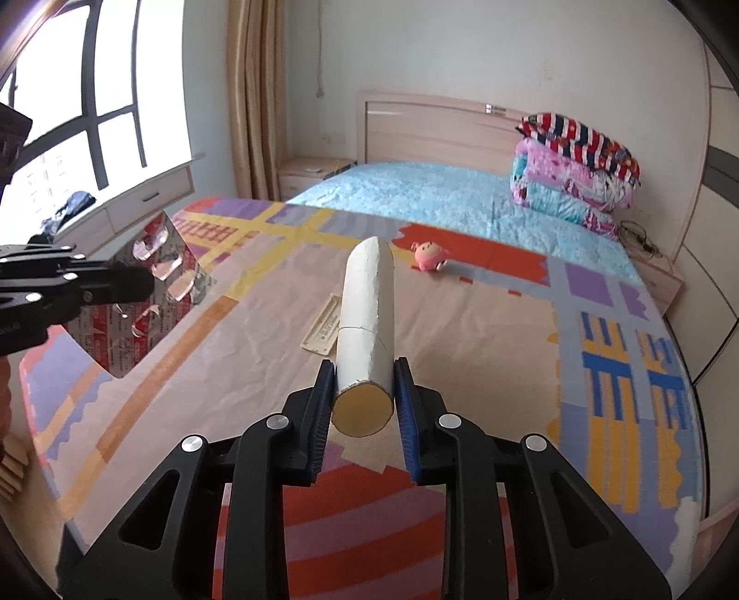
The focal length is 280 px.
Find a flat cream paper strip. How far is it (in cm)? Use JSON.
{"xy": [323, 327], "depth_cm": 22.4}
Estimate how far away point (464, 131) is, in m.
1.429
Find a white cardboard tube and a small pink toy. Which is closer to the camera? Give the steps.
White cardboard tube: pixel (367, 304), depth ~ 12.4 cm
Small pink toy: pixel (427, 256), depth ~ 26.5 cm
Depths: 12.4 < 26.5
Answer: white cardboard tube
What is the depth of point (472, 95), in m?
1.271
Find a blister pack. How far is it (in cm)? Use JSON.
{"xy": [163, 315], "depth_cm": 13.0}
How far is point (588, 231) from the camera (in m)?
1.021
